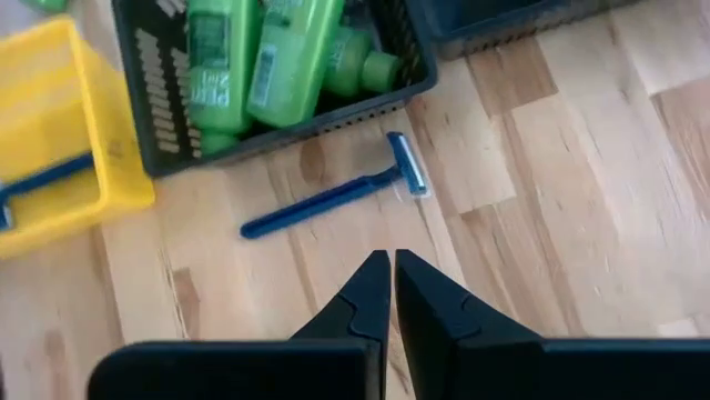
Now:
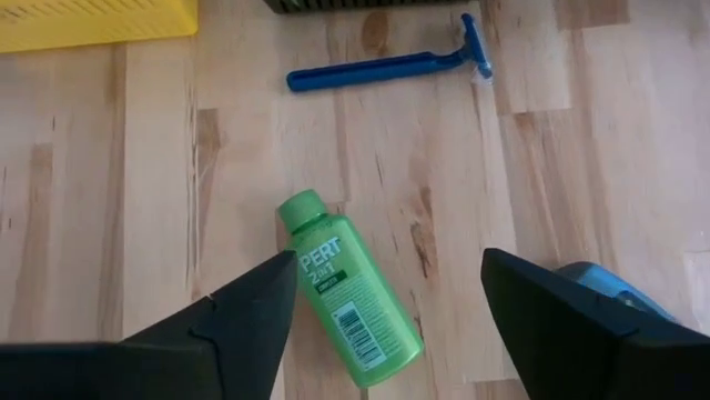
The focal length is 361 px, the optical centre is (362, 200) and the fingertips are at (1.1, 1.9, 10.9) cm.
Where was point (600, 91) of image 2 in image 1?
[542, 171]
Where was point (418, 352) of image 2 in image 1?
out of view
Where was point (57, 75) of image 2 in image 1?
[51, 263]
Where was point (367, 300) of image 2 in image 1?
out of view
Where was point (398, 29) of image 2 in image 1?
[334, 154]
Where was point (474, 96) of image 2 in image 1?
[417, 204]
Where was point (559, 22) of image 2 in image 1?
[487, 109]
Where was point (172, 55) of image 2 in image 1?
[140, 224]
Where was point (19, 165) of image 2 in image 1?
[38, 353]
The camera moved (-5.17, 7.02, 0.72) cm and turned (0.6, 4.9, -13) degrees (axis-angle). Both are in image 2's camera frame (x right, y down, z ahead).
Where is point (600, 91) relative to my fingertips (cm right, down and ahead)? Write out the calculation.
Same point in image 1: (542, 171)
Lens distortion: small
Without the rotation = (542, 171) rotated by (-0.6, -4.9, 13) degrees = (507, 212)
Parallax in y = 212 - 91 = 121 px
Pixels from centre = 212 - 200 = 12 px
Depth = (focal length · move down - pixels from centre · move ahead) / parallax = (361 · 7.02 - 12 · 0.72) / 121 = (2534.22 - 8.64) / 121 = 2525.58 / 121 = 20.9 cm
Right of the camera ≈ 14.0 cm
Down from the camera ≈ -6.4 cm
Offset = (right, down, depth) - fingertips = (14.0, -6.4, 20.9) - (1.1, 1.9, 10.9) = (12.9, -8.3, 10.0) cm
Between the fingers? no
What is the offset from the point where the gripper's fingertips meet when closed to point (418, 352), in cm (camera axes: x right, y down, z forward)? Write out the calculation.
Same point in image 1: out of view, so can't triangulate
Depth by eye ≈ 16.9 cm
Right of the camera = (x - centre x) · depth / focal length = (418 - 362) · 16.9 / 361 = 2.6 cm
Down from the camera = (y - centre y) · depth / focal length = (352 - 200) · 16.9 / 361 = 7.1 cm
Offset = (right, down, depth) - fingertips = (2.6, 7.1, 16.9) - (1.1, 1.9, 10.9) = (1.5, 5.2, 6.0) cm
Between the fingers? no
